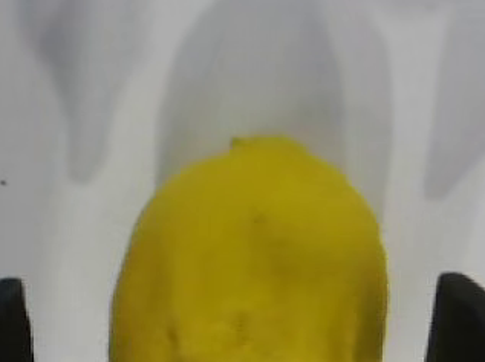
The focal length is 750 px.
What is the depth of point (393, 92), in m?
0.142
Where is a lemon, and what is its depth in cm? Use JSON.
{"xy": [248, 336], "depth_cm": 10.7}
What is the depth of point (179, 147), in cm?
14.7
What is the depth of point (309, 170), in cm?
12.0
